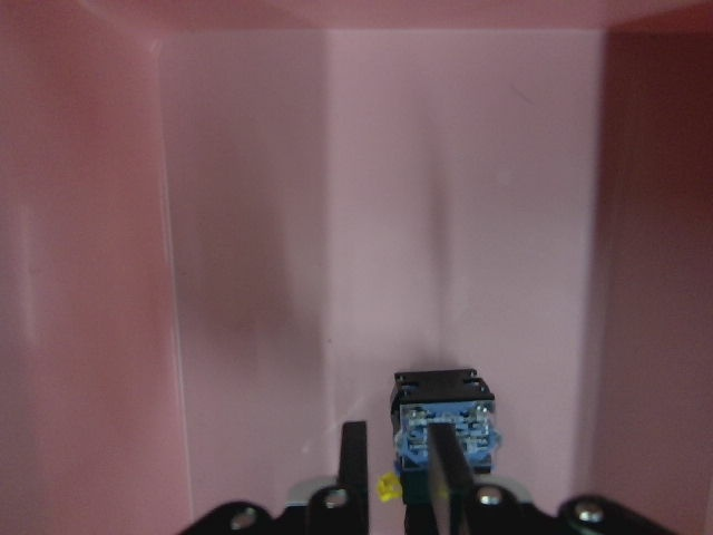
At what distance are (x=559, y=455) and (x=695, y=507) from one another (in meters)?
0.064

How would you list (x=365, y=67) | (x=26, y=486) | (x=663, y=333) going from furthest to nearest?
(x=663, y=333) → (x=365, y=67) → (x=26, y=486)

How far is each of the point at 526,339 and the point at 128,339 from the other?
14.1 cm

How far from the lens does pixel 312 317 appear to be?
19.4 cm

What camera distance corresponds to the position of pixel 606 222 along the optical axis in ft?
0.615

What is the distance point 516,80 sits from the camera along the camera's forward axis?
0.177m

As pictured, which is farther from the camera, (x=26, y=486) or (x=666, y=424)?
(x=666, y=424)

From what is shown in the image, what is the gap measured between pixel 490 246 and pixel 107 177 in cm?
12.9

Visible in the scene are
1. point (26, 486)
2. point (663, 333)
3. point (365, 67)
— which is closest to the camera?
point (26, 486)

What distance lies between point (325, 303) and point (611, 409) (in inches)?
4.70

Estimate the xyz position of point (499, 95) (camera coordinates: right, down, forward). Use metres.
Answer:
(0.049, -0.060, 0.179)

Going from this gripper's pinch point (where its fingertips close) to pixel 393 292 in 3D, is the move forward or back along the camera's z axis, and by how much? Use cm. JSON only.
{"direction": "forward", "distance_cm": 3.2}

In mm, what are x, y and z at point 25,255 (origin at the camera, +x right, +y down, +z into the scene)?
(-78, -3, 121)

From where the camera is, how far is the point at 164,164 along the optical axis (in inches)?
7.13

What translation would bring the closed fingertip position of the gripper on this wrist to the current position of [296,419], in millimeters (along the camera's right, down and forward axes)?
(-36, 1, 42)

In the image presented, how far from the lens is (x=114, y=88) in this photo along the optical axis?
15.4 cm

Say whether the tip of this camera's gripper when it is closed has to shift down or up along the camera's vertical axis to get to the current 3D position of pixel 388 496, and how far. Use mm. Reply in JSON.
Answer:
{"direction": "down", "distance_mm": 22}

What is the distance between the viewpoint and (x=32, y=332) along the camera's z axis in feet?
0.407

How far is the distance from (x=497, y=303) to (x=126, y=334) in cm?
12.9

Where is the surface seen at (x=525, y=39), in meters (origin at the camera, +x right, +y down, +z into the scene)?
(0.057, -0.078, 0.175)

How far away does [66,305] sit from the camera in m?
0.135

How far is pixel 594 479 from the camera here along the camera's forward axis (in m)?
0.209

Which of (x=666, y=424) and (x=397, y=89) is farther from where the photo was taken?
(x=666, y=424)

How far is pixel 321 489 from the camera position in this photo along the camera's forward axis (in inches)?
4.44

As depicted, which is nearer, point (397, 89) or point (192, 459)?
point (397, 89)

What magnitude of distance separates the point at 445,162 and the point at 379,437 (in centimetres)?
10.9

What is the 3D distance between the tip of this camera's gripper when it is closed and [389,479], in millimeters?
32
